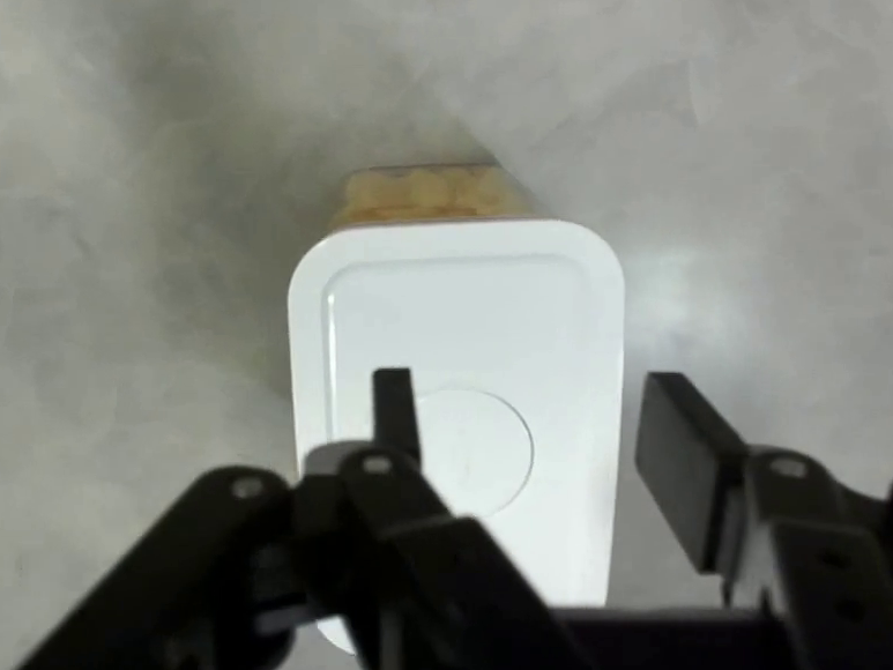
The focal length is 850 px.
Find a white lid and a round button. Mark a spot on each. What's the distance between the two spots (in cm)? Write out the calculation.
White lid: pixel (477, 302), depth ≈ 26.8 cm
Round button: pixel (471, 429), depth ≈ 28.3 cm
Difference across the image ≈ 4.2 cm
Depth difference = 28.3 - 26.8 = 1.5 cm
Straight-line distance = √(difference across the image² + depth difference²) = √(4.2² + 1.5²) = 4.5 cm
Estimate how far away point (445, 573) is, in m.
0.093
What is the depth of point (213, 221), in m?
0.419
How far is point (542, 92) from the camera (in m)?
0.397
